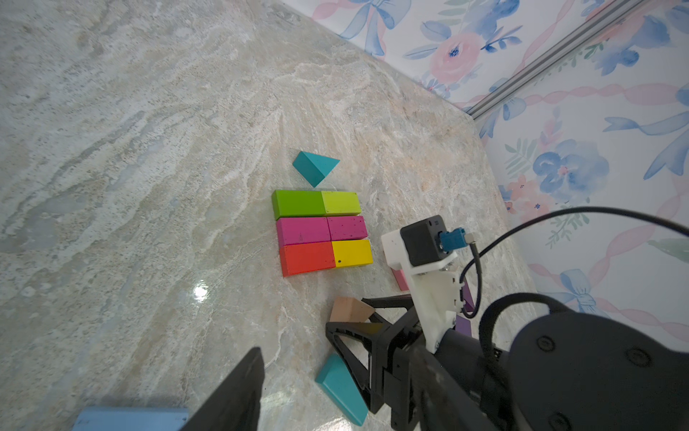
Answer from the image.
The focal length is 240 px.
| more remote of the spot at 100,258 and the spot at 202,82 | the spot at 202,82 |
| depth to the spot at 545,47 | 0.63 metres |
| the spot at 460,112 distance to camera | 0.72 metres |
